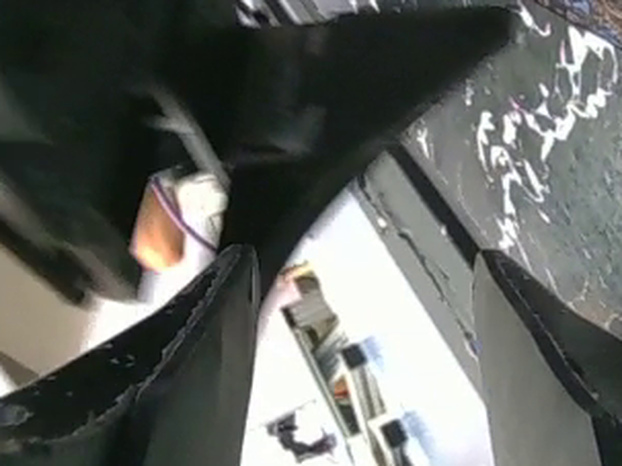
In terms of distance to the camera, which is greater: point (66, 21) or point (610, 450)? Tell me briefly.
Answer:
Point (66, 21), it's more distant.
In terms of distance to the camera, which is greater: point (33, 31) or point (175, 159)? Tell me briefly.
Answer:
Point (175, 159), it's more distant.
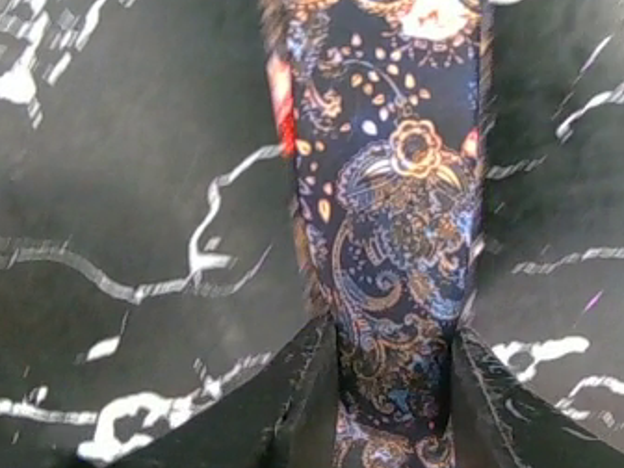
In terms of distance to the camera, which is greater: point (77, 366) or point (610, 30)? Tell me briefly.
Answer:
Point (77, 366), it's more distant.
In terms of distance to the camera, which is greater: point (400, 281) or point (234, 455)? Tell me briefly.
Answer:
Point (400, 281), it's more distant.
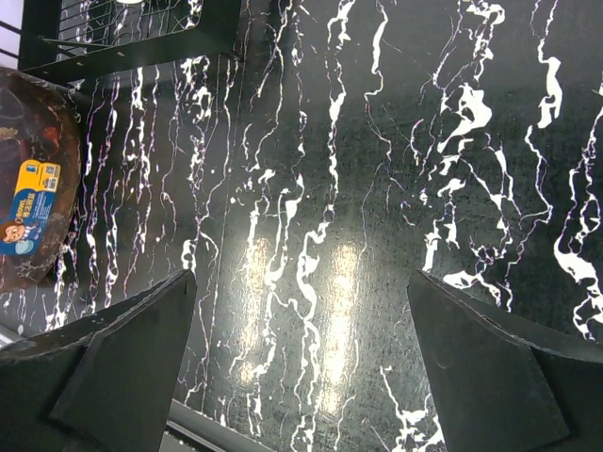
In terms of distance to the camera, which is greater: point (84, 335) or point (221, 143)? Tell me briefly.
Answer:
Point (221, 143), it's more distant.
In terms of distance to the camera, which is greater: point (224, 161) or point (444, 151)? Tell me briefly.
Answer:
Point (224, 161), it's more distant.
